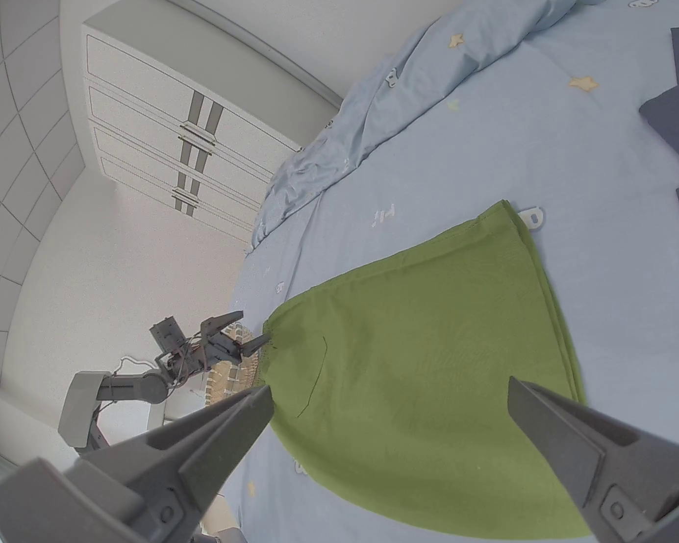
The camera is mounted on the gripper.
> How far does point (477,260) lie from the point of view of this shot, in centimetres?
Approx. 21.9 cm.
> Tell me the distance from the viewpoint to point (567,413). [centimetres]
Approx. 4.8 cm.
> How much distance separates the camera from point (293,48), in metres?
Approx. 1.199 m.
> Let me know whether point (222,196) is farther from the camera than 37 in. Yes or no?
Yes.
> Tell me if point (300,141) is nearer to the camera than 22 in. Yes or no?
No.
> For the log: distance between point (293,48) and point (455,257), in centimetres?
Approx. 166.0 cm.
